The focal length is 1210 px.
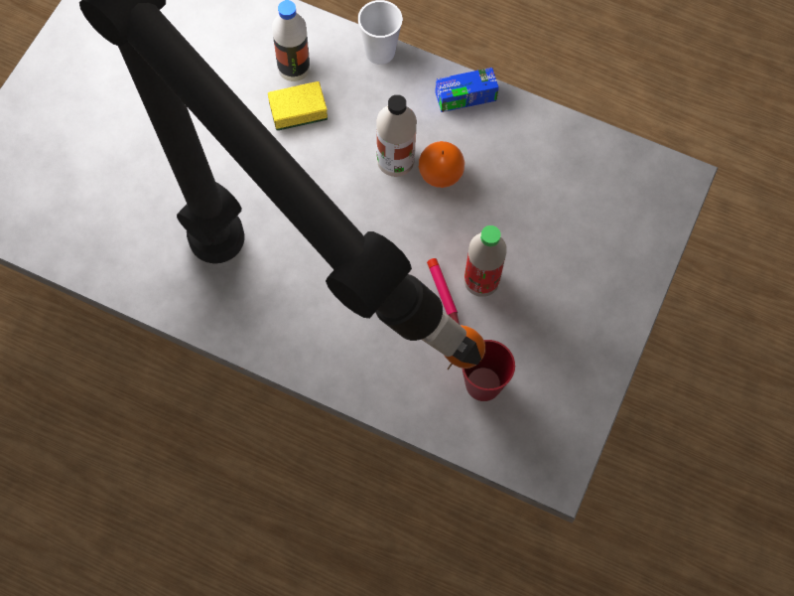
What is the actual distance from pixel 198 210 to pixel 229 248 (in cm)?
12.7

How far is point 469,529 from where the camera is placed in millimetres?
2658

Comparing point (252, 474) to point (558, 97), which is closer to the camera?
point (252, 474)

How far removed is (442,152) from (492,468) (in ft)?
1.738

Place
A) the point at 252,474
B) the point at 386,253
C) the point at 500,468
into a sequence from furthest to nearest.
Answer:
the point at 252,474, the point at 500,468, the point at 386,253

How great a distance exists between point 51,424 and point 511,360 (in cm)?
131.4

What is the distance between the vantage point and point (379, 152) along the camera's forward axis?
2036 mm

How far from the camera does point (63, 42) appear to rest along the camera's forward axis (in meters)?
2.177

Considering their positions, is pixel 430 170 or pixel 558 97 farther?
pixel 558 97

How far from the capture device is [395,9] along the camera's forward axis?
209.8 cm

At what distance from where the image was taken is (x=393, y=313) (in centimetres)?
148.5

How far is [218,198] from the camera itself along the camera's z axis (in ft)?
6.191

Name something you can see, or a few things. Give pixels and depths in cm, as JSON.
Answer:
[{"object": "bottle", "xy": [291, 43], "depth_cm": 204.3}]

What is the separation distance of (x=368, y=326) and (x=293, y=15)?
0.531 meters

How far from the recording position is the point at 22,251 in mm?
2019

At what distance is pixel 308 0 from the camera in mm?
3184

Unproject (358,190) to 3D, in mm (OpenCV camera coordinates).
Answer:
(-66, -185, 2072)

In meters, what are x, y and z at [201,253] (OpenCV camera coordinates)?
(-0.322, -0.073, 1.987)
